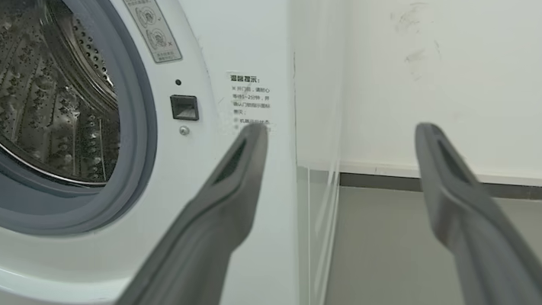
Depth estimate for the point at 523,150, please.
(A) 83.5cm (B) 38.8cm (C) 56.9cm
A
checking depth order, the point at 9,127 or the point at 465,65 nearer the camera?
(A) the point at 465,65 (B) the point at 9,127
B
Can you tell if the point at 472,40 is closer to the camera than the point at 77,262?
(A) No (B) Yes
A
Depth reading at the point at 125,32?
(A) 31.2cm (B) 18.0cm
A
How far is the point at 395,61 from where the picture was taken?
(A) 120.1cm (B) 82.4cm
B
